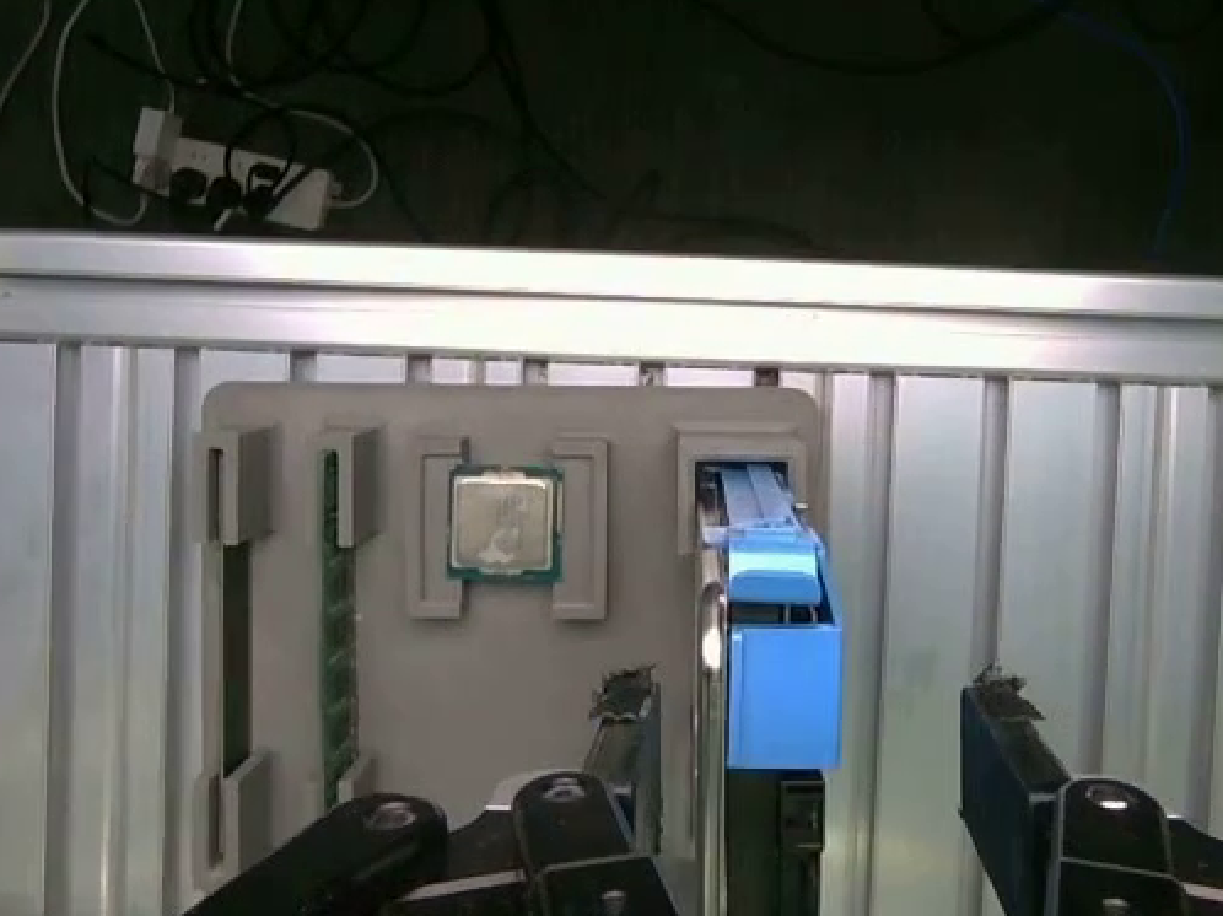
the processor chip span across - 3.5 cm.
the disk @ [767, 649] → the grey holder plate @ [406, 742] length - 20.4 cm.
the disk vs the grey holder plate closest - The disk.
distance from camera to the green memory stick - 30.4 cm.
